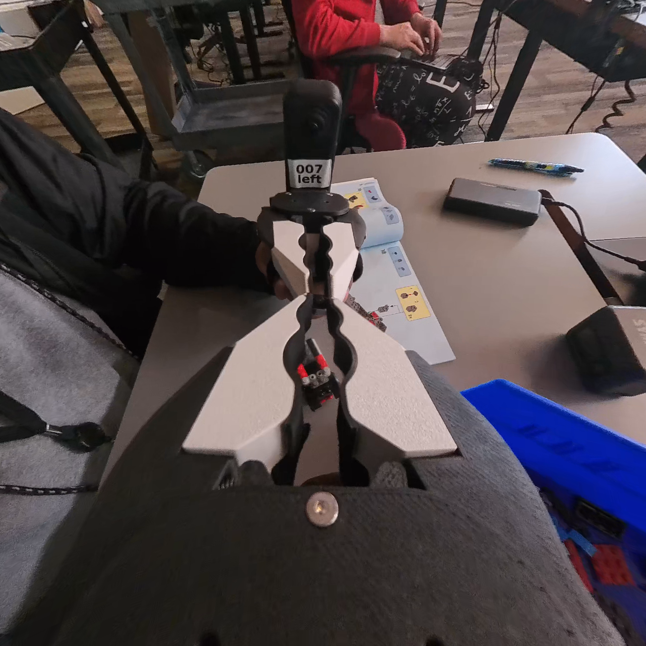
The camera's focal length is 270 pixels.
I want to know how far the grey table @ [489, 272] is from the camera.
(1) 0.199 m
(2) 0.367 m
2

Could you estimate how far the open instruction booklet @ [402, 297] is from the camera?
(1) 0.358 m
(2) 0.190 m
1

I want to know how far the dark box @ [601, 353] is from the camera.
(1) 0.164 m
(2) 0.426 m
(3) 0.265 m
3

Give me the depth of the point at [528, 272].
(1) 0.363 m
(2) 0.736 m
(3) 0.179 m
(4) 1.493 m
1

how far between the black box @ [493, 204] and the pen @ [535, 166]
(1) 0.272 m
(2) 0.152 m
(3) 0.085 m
2

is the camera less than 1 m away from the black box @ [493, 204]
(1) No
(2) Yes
2

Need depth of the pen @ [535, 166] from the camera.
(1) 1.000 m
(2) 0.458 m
2

